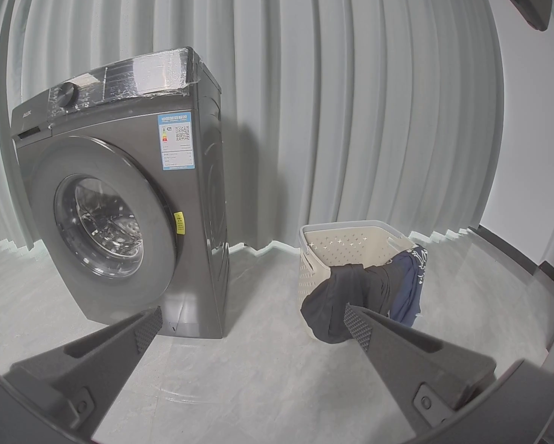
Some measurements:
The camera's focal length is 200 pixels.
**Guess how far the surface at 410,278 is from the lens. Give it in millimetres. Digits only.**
533

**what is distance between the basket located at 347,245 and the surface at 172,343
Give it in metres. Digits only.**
0.760

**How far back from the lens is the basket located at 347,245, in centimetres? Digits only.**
78.3

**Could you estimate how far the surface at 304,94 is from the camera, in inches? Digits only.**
31.4

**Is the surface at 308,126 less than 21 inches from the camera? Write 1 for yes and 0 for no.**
0

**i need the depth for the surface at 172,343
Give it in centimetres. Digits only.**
58.0

